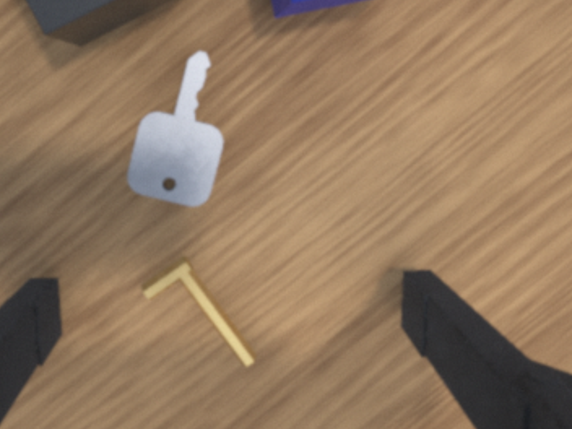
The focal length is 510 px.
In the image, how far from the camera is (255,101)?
0.480 ft

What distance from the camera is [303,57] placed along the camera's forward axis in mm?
145

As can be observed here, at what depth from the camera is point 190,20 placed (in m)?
0.137

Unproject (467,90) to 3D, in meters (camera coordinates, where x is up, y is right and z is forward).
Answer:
(0.038, 0.055, 0.156)

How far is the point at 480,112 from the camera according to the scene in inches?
6.24

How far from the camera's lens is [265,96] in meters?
0.146

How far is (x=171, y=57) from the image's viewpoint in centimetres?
13.9

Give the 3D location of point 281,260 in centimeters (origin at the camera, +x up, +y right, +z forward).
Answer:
(-1.4, -0.2, 16.0)

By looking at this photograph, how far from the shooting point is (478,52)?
154 mm

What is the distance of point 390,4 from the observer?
0.478ft
